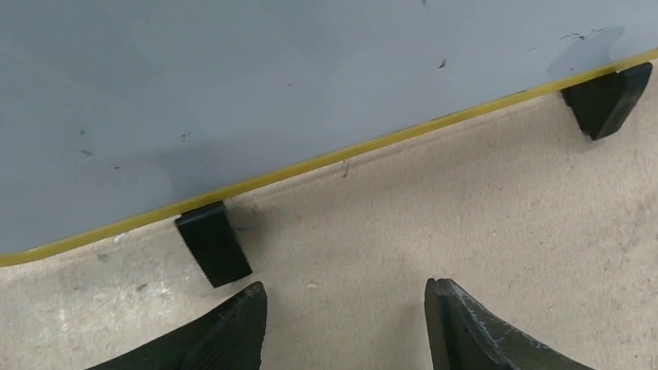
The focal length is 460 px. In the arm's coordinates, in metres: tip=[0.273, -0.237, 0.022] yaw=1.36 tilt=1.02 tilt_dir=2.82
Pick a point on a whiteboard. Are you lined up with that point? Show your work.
Whiteboard: at (142, 77)
Where the gripper would land if lowered vertically: (349, 288)
Offset right in the picture ≈ -0.049 m
Offset up in the picture ≈ 0.038 m
Picture right, in the arm's axes = (cos(yaw), sin(yaw)) = (cos(1.36), sin(1.36)) = (0.209, 0.978)
Picture up, in the arm's axes = (-sin(yaw), cos(yaw)) = (-0.978, 0.209)
Move = offset right × picture right + offset up × picture up = -0.049 × (0.209, 0.978) + 0.038 × (-0.978, 0.209) = (-0.047, -0.040) m
Goal = tip + move = (0.273, -0.237) + (-0.047, -0.040) = (0.226, -0.277) m
Length of the move = √((-0.047)² + (-0.040)²) = 0.062 m
Lined up (within 0.02 m)? 0.062 ≥ 0.02, so no
